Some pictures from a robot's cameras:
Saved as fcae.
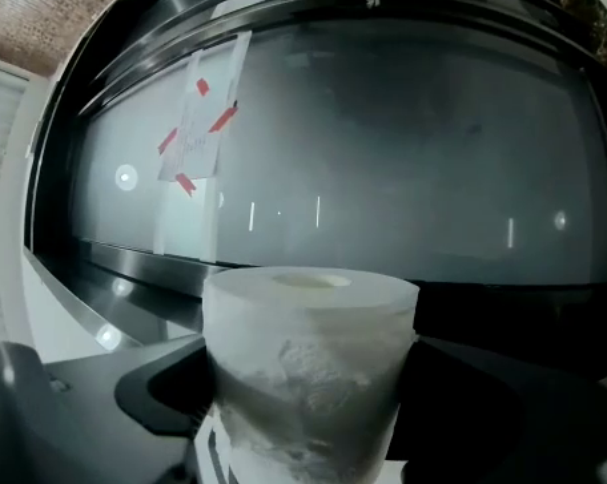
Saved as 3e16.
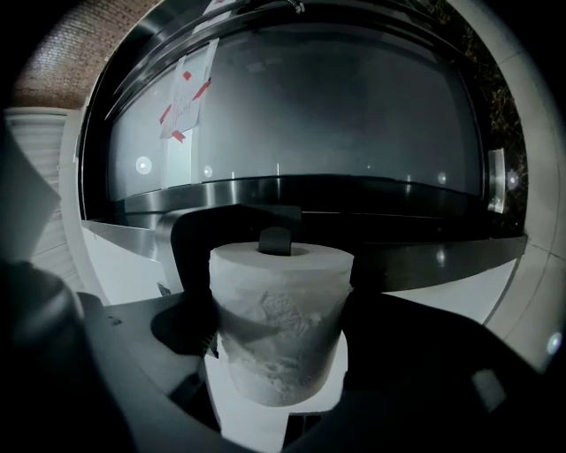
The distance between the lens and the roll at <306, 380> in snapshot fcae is 2 inches.
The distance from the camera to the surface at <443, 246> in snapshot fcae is 13 inches.
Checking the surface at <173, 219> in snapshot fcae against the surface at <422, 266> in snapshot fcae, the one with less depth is the surface at <422, 266> in snapshot fcae.
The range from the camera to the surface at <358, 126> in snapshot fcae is 15 inches.
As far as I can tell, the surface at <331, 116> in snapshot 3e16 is 11 inches from the camera.
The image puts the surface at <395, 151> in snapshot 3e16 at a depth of 11 inches.
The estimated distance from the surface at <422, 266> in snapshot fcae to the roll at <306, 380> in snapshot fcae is 14 inches.
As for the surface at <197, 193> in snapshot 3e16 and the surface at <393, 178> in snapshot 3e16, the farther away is the surface at <197, 193> in snapshot 3e16.
